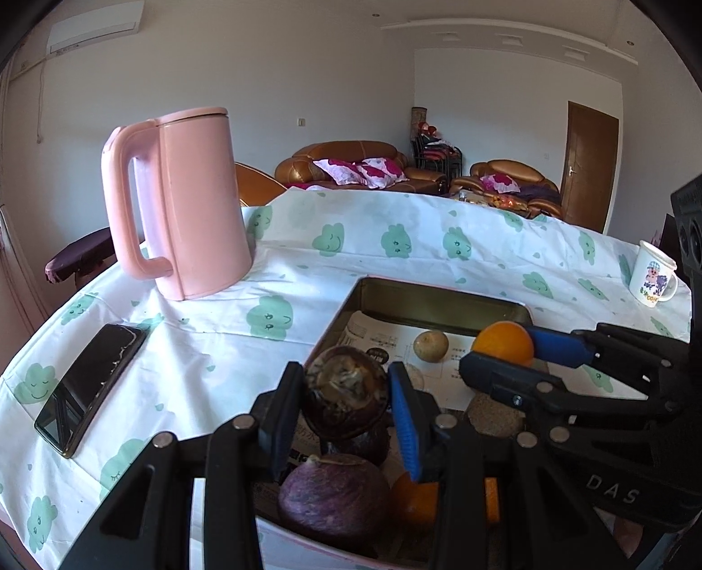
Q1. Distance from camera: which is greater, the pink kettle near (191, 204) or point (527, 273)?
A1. point (527, 273)

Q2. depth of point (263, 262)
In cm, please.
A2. approximately 34.8 centimeters

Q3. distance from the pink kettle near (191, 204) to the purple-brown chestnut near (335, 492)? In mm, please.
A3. approximately 288 millimeters

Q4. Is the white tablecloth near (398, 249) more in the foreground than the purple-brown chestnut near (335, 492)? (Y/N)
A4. N

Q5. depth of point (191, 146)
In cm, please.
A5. approximately 22.4 centimeters

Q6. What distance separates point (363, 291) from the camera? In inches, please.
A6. approximately 9.5 inches

